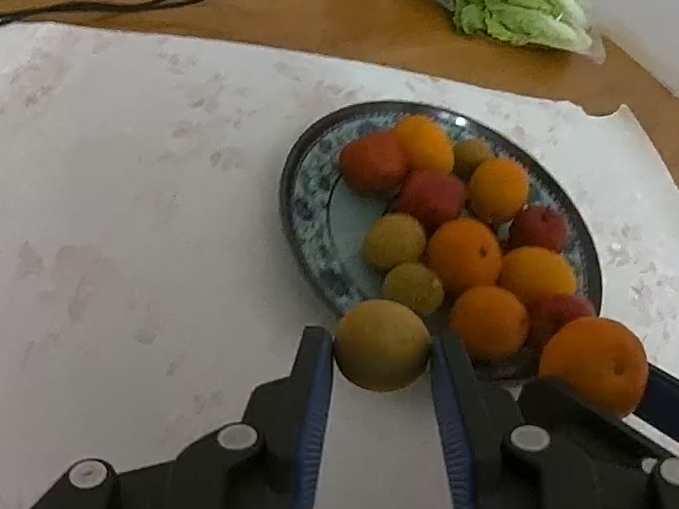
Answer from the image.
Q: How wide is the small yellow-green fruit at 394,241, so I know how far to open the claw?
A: 2.8cm
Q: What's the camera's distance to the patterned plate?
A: 23.3cm
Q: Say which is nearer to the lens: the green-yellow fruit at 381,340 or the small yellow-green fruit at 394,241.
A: the green-yellow fruit
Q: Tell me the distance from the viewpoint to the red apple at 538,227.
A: 24.0cm
